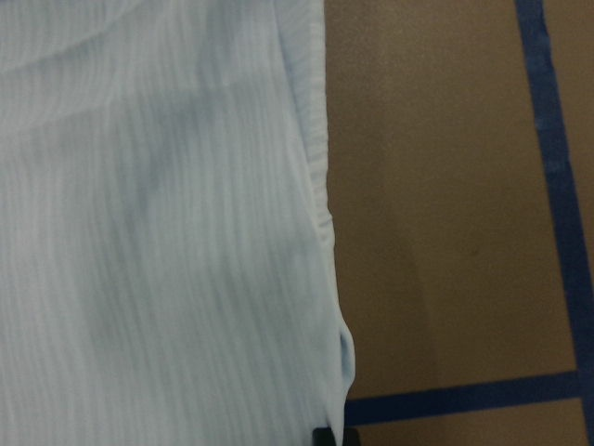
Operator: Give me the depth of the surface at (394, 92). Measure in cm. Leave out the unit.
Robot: 16.0
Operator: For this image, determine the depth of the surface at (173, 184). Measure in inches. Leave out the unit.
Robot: 6.3
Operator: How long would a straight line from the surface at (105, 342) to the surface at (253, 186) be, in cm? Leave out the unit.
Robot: 8.1
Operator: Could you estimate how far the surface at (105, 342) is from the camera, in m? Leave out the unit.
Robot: 0.160
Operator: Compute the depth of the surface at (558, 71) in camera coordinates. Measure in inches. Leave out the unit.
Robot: 6.2
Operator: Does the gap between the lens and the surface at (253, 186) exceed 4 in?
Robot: Yes
